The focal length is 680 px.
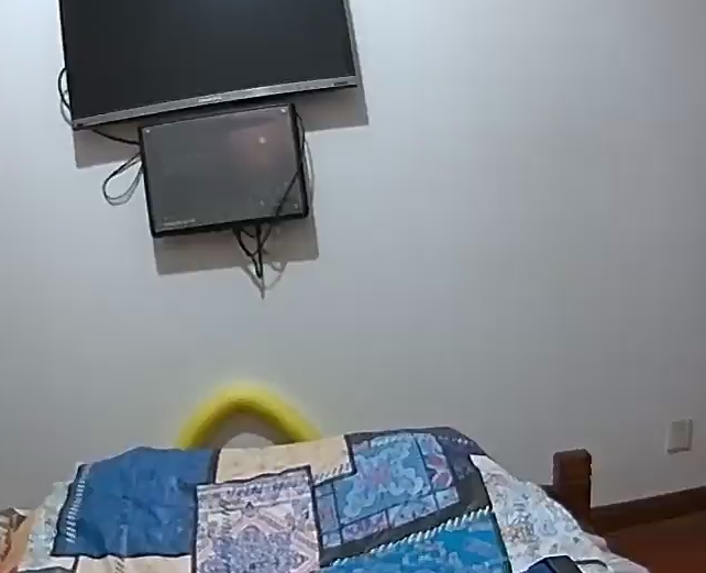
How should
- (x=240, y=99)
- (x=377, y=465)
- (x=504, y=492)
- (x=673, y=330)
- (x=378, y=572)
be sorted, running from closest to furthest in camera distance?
(x=378, y=572), (x=504, y=492), (x=377, y=465), (x=240, y=99), (x=673, y=330)

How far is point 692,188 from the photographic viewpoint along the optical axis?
70.42 inches

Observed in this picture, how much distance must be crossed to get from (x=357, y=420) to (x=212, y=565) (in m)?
0.965

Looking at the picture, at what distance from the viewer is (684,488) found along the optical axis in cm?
185.8

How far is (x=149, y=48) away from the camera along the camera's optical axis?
1602 millimetres

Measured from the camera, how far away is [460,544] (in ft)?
2.503

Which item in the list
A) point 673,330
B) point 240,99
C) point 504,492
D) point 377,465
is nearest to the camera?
point 504,492

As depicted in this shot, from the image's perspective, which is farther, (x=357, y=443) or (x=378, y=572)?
(x=357, y=443)

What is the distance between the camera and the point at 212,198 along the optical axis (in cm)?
163.1

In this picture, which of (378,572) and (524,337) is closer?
(378,572)

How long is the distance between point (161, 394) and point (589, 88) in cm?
143.5

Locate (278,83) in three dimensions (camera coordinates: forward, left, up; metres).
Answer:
(1.627, 0.169, 0.505)

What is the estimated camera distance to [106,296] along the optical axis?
5.598 ft

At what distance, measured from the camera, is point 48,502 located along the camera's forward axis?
0.936m

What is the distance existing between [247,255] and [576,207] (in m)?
0.886

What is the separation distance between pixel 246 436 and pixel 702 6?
1.857 meters

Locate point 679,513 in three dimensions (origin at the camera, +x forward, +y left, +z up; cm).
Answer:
(184.2, -103.1, -64.6)

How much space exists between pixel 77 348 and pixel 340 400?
0.717 meters

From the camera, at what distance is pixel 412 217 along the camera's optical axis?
5.712ft

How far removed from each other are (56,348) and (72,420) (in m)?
0.206

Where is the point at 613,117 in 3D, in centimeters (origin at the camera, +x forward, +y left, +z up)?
(175.9, -73.1, 47.8)

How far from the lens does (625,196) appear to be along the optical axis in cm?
177.5
